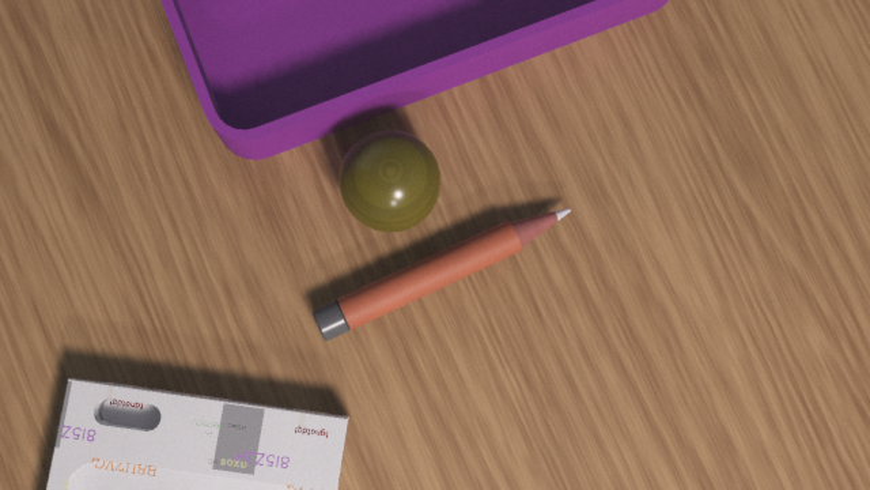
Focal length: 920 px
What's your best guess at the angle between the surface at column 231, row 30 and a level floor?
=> 0°
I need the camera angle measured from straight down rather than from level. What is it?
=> 9°
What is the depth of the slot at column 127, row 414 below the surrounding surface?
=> 0.01 m
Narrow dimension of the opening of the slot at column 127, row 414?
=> 0.01 m
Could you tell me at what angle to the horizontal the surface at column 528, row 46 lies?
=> 90°
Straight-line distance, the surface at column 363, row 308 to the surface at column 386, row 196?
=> 0.05 m
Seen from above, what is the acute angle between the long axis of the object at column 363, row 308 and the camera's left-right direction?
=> 25°
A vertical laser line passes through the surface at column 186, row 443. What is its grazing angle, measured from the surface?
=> 90°
